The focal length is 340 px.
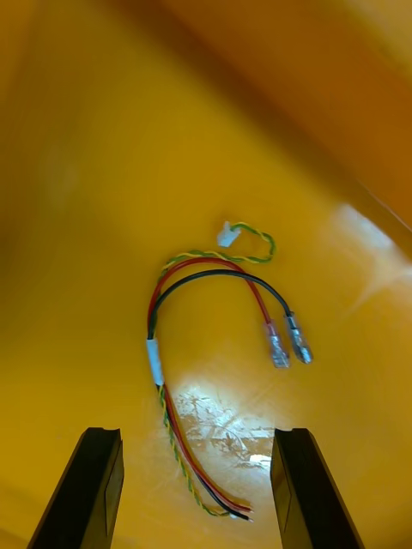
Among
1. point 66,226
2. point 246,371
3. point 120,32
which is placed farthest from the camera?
point 246,371

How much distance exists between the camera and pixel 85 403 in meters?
0.16

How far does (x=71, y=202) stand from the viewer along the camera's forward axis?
123 mm

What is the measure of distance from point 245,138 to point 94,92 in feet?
0.17

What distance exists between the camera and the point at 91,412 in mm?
160

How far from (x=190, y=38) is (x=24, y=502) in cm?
23.7

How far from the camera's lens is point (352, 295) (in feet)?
0.43

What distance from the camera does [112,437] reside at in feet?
0.33

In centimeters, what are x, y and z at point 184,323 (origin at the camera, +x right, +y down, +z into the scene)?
(-0.6, 2.0, 14.0)

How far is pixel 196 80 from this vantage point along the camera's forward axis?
0.11m

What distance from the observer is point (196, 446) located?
16.6 cm

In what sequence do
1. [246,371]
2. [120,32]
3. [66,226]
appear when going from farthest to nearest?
[246,371], [66,226], [120,32]

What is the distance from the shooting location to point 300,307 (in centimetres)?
13.5

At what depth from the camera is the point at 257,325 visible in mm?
139

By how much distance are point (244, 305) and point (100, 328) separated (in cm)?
6.1

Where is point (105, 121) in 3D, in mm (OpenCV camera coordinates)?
(-31, -51, 113)

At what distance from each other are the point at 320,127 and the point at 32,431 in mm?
184

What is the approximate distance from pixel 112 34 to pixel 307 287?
0.358 ft

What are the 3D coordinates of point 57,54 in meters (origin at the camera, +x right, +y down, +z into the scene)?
(-0.045, -0.070, 0.106)

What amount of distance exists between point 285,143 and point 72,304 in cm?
10.2

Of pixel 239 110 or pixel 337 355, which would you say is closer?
pixel 239 110

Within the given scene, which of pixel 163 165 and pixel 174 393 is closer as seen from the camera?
pixel 163 165

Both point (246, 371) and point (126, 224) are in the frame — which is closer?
point (126, 224)
